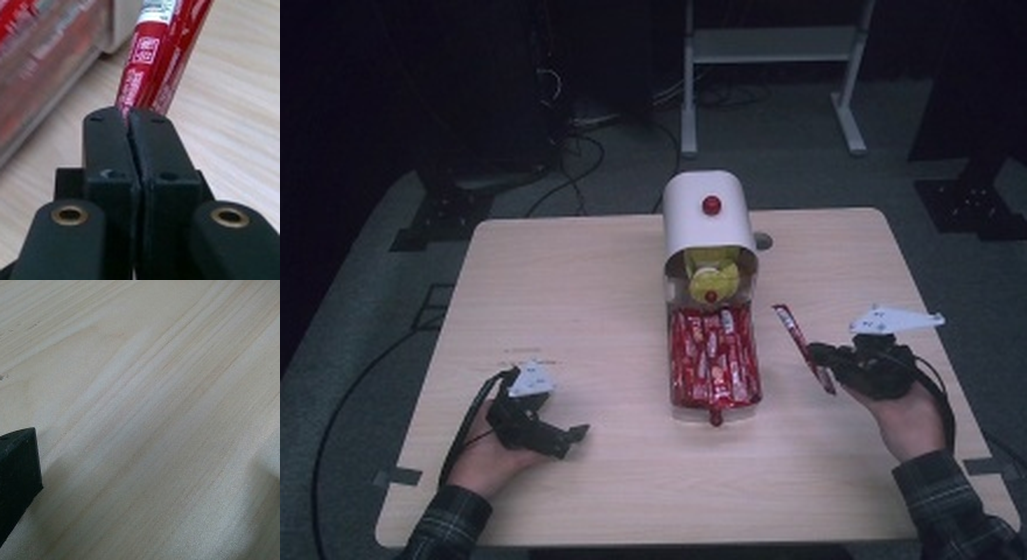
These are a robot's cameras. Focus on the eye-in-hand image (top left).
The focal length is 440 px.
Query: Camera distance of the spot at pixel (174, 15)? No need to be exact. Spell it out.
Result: Thirteen centimetres.
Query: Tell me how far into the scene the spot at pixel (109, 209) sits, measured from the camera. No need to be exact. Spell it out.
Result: Eight centimetres.
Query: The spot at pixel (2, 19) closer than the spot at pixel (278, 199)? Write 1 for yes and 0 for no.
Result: 1
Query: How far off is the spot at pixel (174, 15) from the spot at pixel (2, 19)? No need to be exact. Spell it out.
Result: Seven centimetres.
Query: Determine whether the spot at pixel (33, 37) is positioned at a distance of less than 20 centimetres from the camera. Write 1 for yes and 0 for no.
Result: 1
